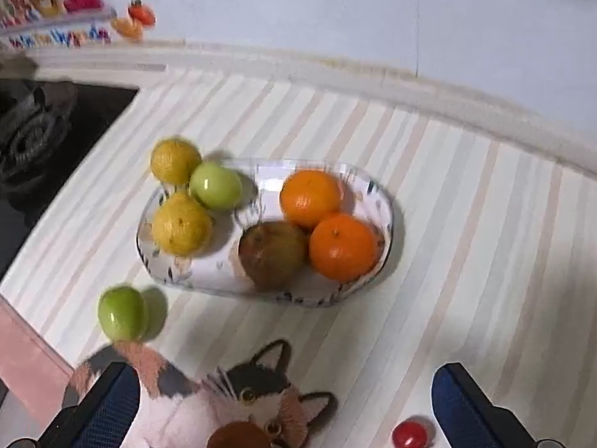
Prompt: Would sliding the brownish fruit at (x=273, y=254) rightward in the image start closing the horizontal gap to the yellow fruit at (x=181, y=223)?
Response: No

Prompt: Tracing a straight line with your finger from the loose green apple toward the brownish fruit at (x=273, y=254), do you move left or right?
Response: Right

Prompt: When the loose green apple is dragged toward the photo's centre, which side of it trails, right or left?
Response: Left

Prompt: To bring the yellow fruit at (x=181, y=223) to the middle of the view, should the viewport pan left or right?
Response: Left

